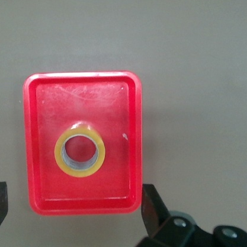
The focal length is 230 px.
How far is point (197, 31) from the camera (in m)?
0.530
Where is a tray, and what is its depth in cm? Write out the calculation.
Pixel: (42, 193)
Edges: (81, 72), (85, 214)
Span in the image = √((85 − 81)² + (214 − 72)²) = 142 px
Real span ≈ 32.9 cm
Depth = focal length × real span / span in the image = 230 × 32.9 / 142 = 53.3 cm
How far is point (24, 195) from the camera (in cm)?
56.5
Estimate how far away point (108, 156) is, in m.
0.555
